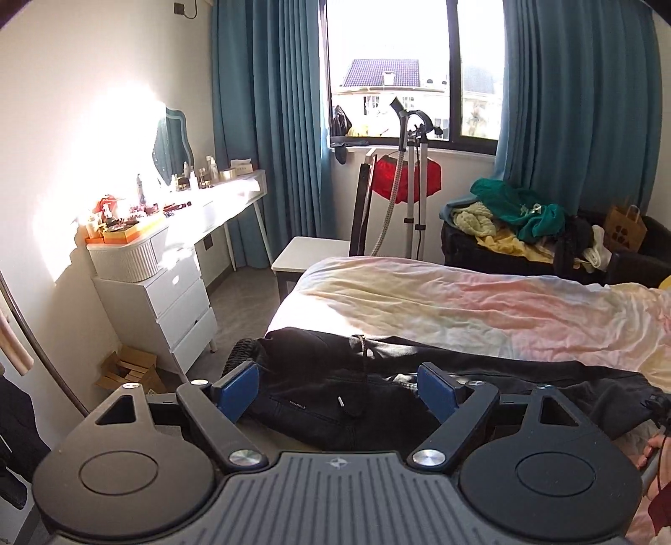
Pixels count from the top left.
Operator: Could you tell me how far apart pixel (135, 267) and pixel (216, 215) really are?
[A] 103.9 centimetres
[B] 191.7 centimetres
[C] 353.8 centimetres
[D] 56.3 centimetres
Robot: D
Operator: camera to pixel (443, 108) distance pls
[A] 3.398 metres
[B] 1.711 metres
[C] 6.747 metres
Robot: B
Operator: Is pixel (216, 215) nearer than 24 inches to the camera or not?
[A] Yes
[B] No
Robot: B
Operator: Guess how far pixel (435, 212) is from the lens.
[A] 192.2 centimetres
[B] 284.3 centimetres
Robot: A
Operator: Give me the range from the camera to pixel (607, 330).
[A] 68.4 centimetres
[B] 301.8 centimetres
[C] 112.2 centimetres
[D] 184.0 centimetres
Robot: A
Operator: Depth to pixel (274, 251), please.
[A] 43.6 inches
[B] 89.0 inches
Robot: B
